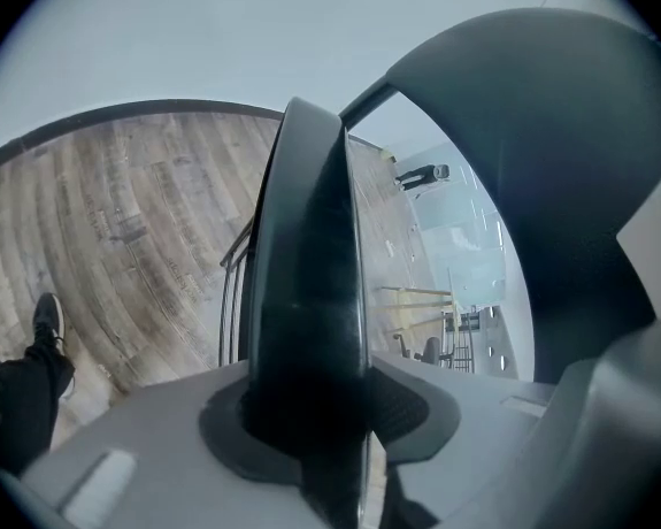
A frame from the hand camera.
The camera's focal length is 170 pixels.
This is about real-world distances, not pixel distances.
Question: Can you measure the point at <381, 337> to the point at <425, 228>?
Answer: about 394 centimetres

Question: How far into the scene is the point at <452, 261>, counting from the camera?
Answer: about 429 centimetres

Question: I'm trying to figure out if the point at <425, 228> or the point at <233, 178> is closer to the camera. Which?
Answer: the point at <233, 178>

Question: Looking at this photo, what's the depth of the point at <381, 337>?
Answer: about 160 centimetres

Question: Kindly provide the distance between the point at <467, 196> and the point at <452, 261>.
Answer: about 181 centimetres

